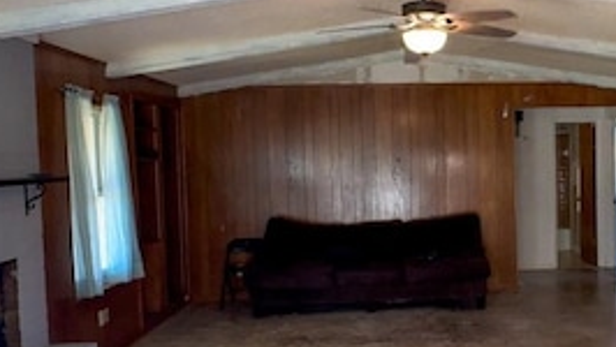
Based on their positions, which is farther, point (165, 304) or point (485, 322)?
point (165, 304)

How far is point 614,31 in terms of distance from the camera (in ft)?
17.3

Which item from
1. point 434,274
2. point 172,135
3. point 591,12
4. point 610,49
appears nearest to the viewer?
point 591,12

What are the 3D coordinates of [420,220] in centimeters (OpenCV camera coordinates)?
(119, 50, 798)

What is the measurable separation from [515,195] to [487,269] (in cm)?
159

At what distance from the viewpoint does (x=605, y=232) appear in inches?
354

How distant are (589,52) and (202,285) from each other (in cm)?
463

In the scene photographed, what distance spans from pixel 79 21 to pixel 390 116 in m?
4.31

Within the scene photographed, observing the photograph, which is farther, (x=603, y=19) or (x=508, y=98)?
(x=508, y=98)

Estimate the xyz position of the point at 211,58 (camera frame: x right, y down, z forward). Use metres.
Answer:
(-0.69, -0.88, 6.18)

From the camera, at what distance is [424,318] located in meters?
6.74

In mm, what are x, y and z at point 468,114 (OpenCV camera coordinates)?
(1728, -637, 8061)

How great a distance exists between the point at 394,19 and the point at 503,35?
76 cm

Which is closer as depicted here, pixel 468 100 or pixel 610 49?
pixel 610 49

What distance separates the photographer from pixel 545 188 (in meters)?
9.08

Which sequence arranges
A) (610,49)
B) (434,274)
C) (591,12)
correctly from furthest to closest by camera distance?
(434,274) > (610,49) > (591,12)

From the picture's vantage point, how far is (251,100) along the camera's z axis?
327 inches

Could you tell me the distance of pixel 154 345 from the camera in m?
6.40

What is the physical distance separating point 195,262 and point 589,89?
4.60 metres

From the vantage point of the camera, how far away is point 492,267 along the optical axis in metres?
7.95

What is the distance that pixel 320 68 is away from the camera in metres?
7.92

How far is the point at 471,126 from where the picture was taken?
806cm

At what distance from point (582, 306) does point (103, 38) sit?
15.1ft
